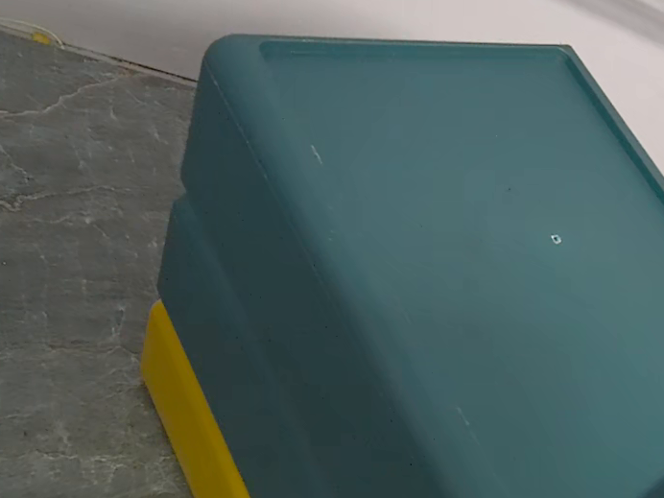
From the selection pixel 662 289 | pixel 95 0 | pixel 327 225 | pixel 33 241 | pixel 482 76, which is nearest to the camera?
pixel 327 225

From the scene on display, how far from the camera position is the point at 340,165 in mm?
225

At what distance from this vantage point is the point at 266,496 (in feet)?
0.929

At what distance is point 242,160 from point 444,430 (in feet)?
0.347

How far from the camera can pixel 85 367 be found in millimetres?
409

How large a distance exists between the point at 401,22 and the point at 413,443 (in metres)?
0.410

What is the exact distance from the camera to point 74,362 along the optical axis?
0.410 metres

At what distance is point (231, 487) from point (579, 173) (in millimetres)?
199

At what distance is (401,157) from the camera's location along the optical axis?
0.238 m

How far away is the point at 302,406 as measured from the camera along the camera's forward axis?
0.778 feet

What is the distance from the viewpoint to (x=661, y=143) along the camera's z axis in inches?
24.11

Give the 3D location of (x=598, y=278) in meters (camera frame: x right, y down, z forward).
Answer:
(0.102, 0.010, 0.235)

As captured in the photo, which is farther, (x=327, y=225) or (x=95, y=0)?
(x=95, y=0)

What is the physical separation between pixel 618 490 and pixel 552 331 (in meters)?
0.055

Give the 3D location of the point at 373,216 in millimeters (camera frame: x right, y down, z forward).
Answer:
(15, -10, 218)

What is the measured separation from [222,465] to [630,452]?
0.185 meters

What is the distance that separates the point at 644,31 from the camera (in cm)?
52.3

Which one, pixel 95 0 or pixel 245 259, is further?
pixel 95 0

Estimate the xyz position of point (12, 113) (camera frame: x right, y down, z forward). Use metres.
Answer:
(-0.179, -0.076, 0.491)

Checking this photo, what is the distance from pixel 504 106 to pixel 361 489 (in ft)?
0.521

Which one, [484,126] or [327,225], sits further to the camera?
[484,126]

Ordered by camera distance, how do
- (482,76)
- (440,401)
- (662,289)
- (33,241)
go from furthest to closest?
(33,241) > (482,76) > (662,289) > (440,401)

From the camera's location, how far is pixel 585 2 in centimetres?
50.8
